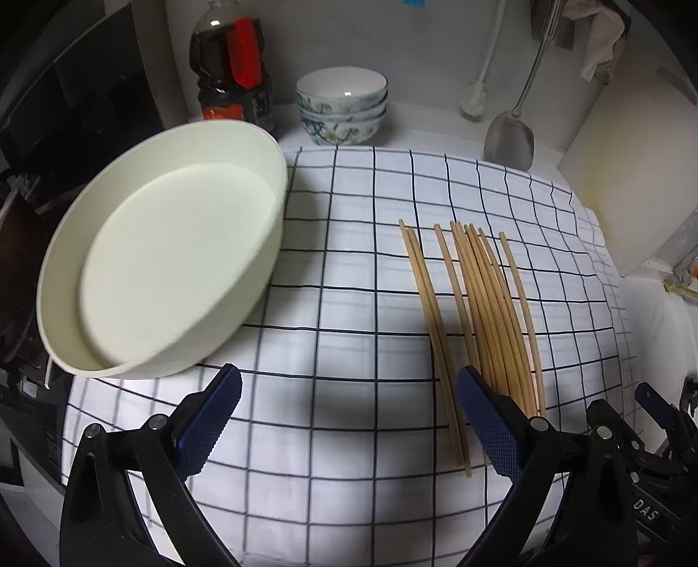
Can you tell me which is farther away, pixel (x=446, y=450) or pixel (x=182, y=242)? pixel (x=182, y=242)
Can you tell me which is farther away, pixel (x=186, y=138) or pixel (x=514, y=93)? pixel (x=514, y=93)
Can you tell me which is farther away, pixel (x=201, y=245) or pixel (x=271, y=506)? pixel (x=201, y=245)
Taking 15 centimeters as the threshold, is pixel (x=409, y=422) beyond it from the camera? True or false? true
What is the Euclidean distance between pixel (x=201, y=245) and pixel (x=514, y=93)? Use centimetres. 50.8 centimeters
